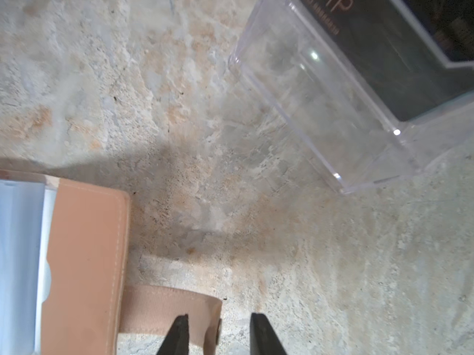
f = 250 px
For the TCP to aim directly at the black VIP card near (355, 29), the required in-plane correction is 6.4 cm to the right and 9.8 cm up.
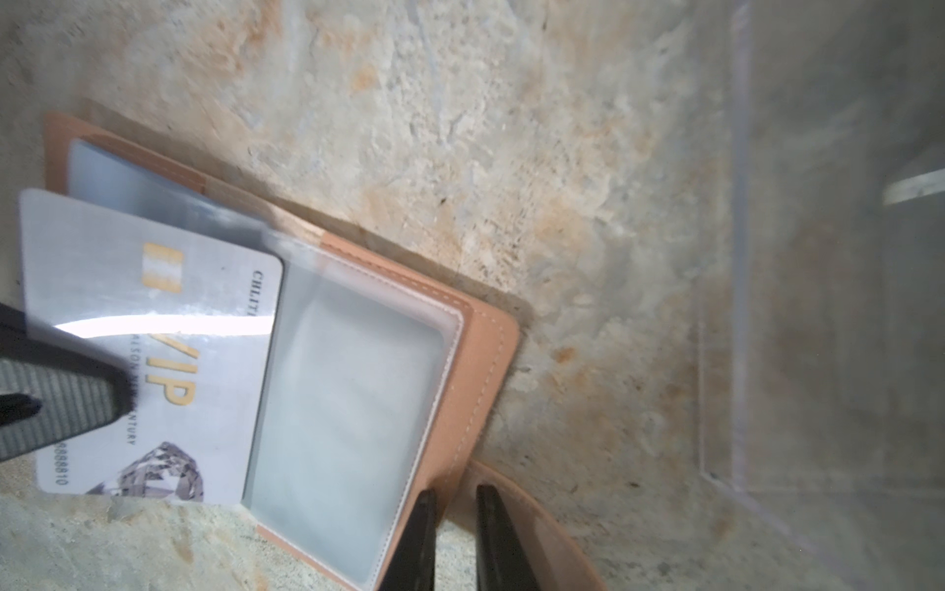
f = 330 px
For the TCP to aim directly at the pale card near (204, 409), the required in-plane correction is 8.3 cm to the left and 1.4 cm up.
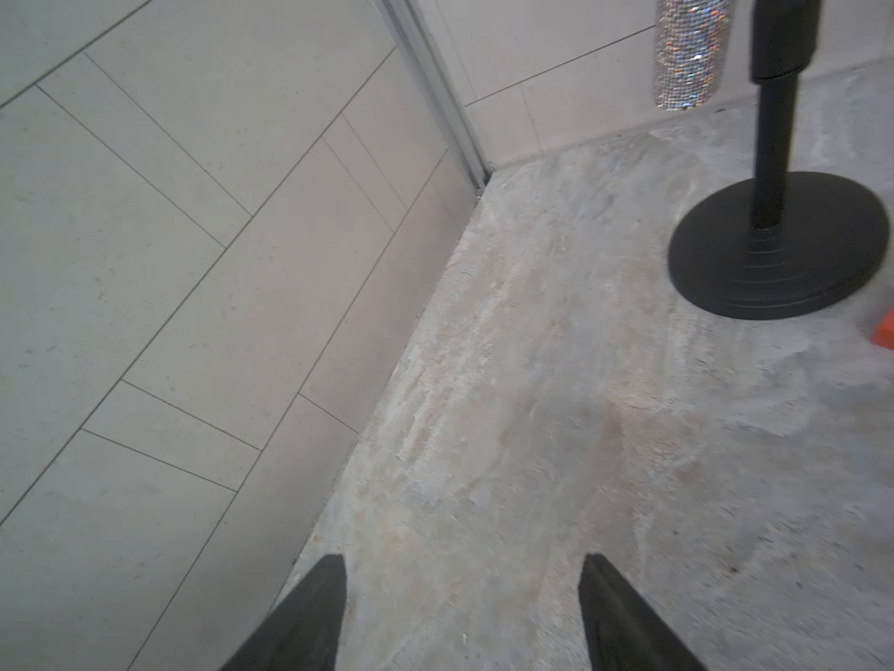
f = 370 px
For the TCP to aim directly at the microphone stand near (778, 244), the required in-plane correction is 20.9 cm to the right and 3.7 cm up.
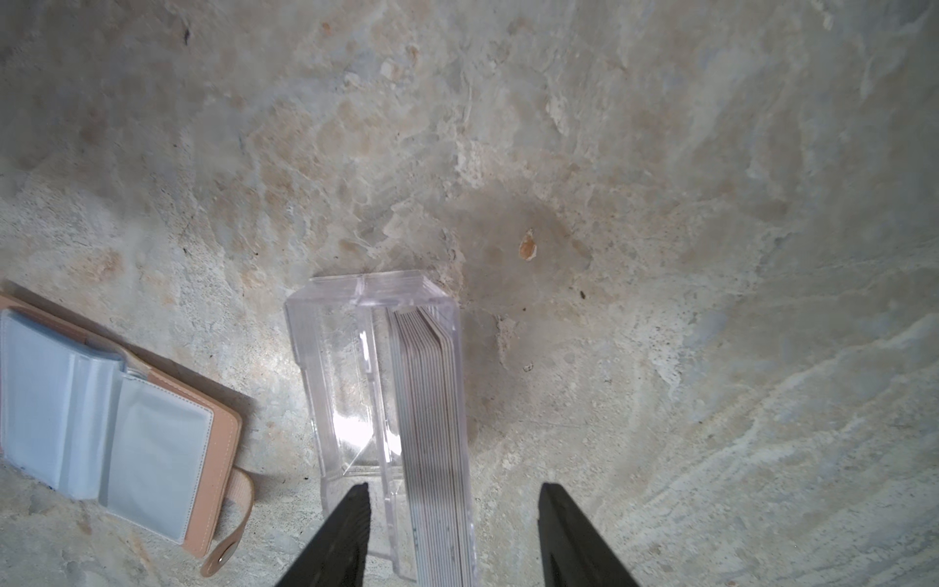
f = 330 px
For the TCP to aim directly at the credit cards near (436, 406), the required in-plane correction is 0.6 cm to the left and 1.9 cm up.
